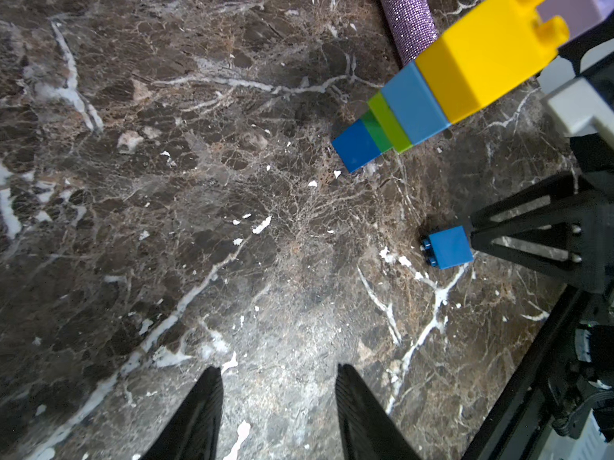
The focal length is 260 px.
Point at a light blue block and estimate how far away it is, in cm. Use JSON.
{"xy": [408, 95], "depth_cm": 12.1}
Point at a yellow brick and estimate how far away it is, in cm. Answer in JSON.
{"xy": [499, 46], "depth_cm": 9.8}
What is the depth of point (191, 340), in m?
0.164
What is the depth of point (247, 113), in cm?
21.0
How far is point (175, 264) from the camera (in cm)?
16.9
